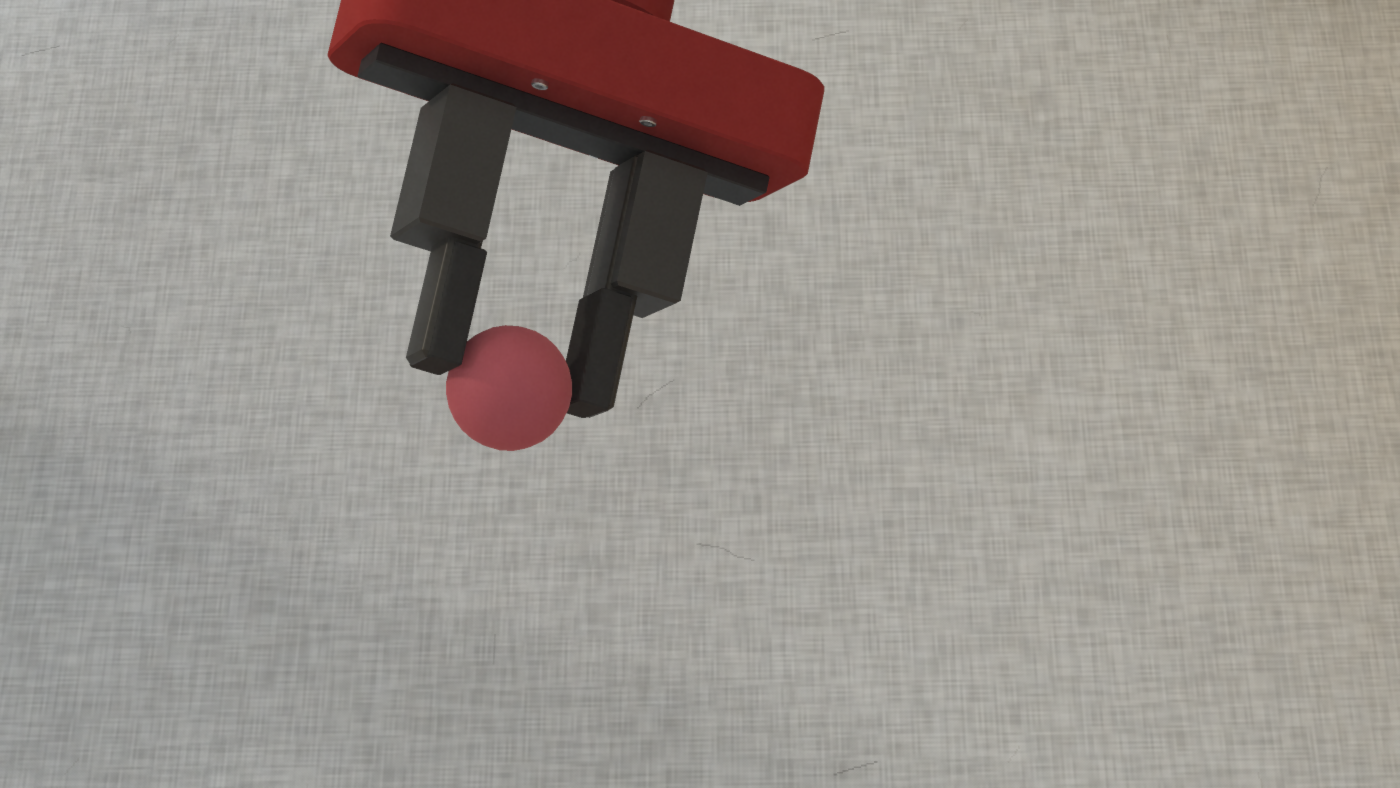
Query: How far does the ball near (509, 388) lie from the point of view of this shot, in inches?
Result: About 28.6 inches.
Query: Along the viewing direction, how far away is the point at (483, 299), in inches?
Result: About 38.8 inches.
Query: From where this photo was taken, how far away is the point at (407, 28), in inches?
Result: About 28.4 inches.
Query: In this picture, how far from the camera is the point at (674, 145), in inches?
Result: About 30.2 inches.
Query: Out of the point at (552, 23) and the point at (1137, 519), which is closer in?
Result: The point at (552, 23).
